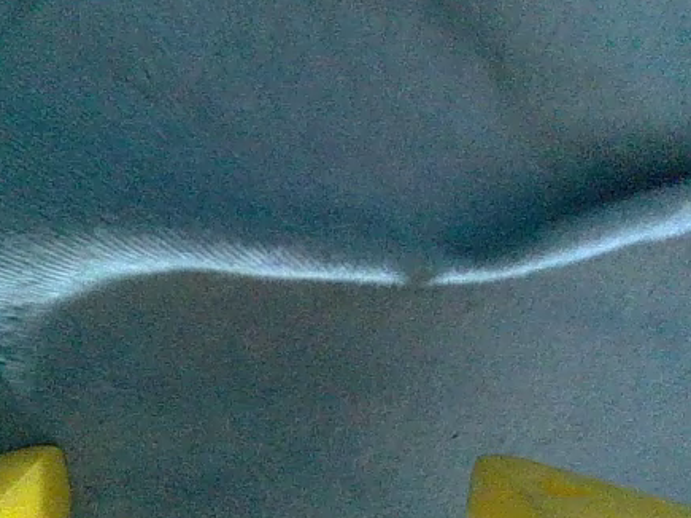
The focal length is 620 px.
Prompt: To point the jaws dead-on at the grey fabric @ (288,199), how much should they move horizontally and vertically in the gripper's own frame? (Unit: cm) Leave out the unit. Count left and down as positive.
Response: (-0.3, -3.5)

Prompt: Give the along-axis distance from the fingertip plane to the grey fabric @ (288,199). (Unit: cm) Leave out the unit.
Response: 2.8

